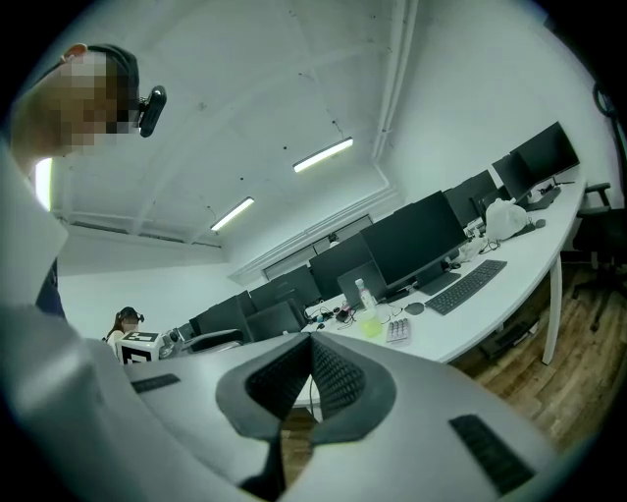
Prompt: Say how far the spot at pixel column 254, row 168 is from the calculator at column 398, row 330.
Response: 10.8 feet.

